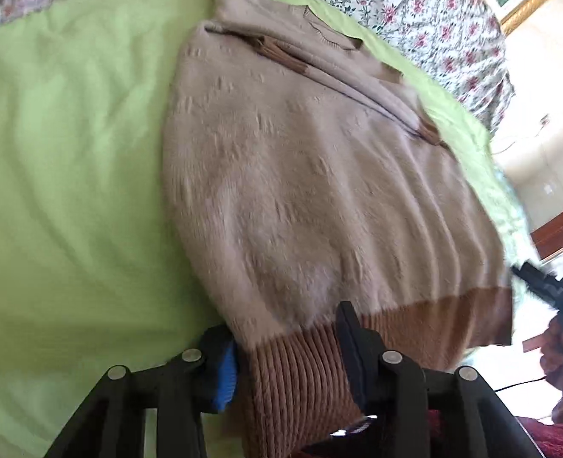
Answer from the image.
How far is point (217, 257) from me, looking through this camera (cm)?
12.0

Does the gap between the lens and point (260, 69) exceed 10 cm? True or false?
True

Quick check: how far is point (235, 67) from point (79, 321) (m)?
0.244

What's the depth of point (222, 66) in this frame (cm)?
21.1

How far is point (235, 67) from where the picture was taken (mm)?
220

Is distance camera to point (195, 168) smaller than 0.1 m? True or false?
False

